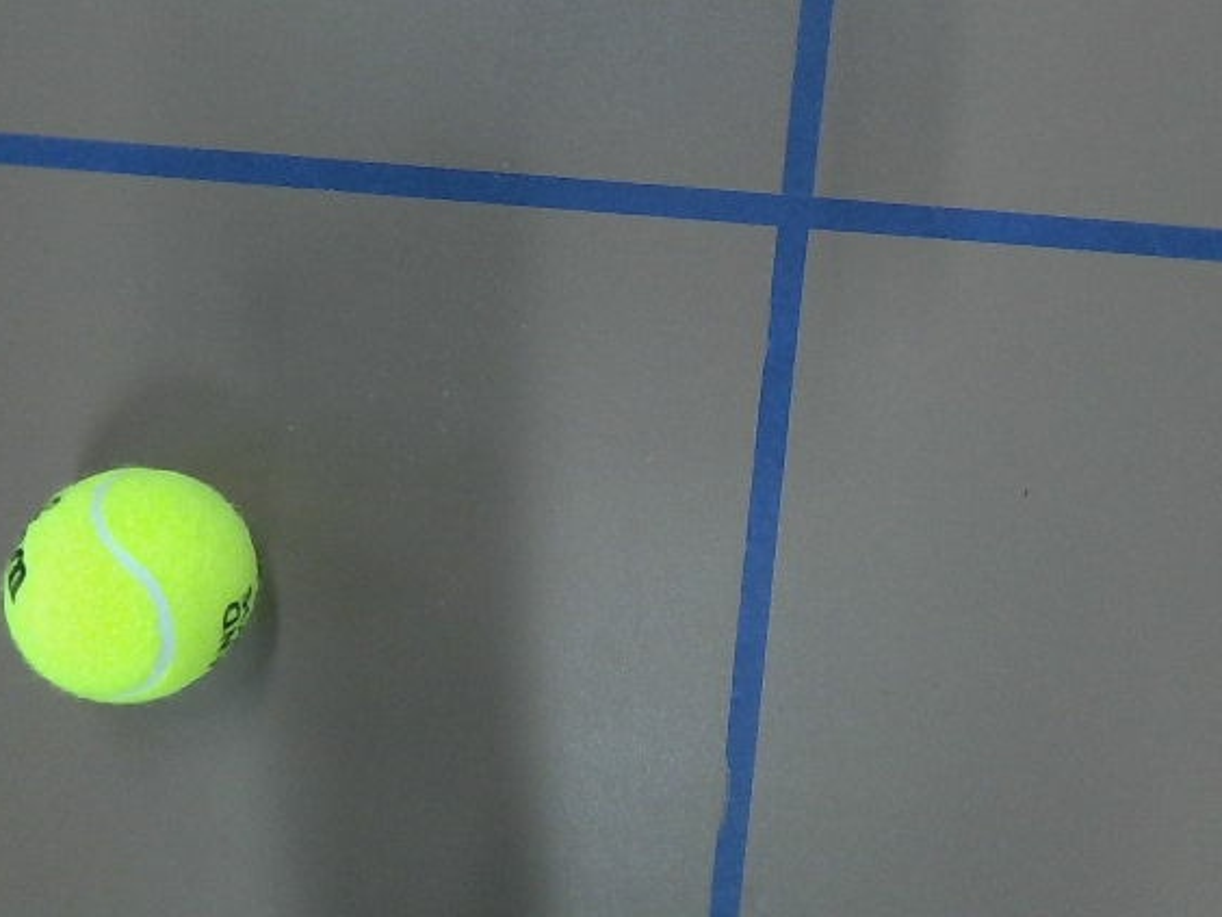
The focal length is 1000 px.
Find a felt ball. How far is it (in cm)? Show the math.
Position in the image: (131, 582)
Edge pixels: (49, 503), (213, 667)
Size in the image = sqrt((213 - 49)**2 + (667 - 503)**2) = 232 px
Real size ~ 6.5 cm
Depth = focal length * real size / size in the image = 1000 * 6.5 / 232 = 28.0 cm
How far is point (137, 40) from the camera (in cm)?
32.2
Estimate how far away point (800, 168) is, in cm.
32.0
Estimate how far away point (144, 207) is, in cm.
32.6
